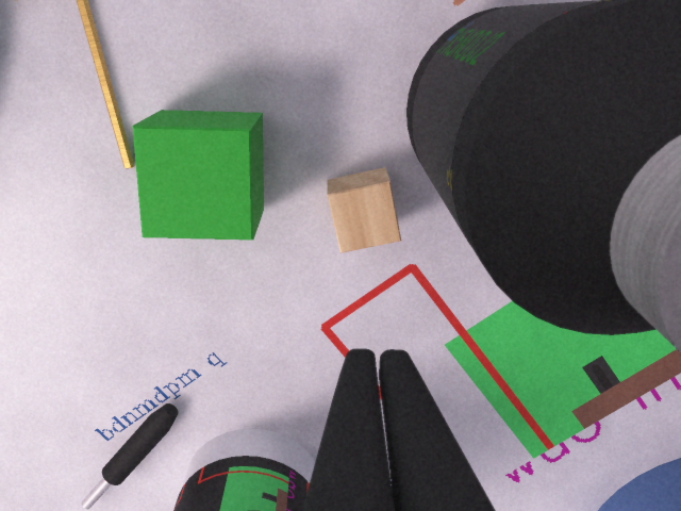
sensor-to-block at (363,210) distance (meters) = 0.18
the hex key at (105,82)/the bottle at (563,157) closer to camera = bottle
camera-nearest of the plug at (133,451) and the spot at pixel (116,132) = spot at pixel (116,132)
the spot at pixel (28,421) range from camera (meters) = 0.22
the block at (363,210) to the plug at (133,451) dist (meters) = 0.12
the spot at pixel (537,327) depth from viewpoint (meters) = 0.21
